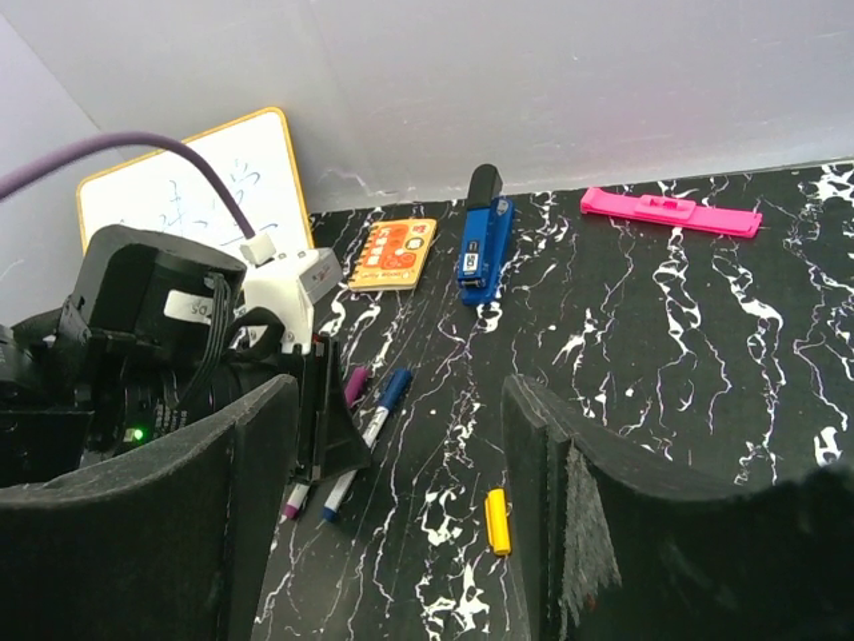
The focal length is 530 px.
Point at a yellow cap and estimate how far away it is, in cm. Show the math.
Location: (498, 521)
Edges: (493, 490), (500, 554)
Size in the image = √((500 - 493)² + (554 - 490)²) = 64 px
Physical size ≈ 4.2 cm
Distance = focal length · physical size / size in the image = 530 · 4.2 / 64 = 34.8 cm
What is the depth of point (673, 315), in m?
0.42
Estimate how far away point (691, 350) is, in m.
0.40
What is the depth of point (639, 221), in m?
0.50
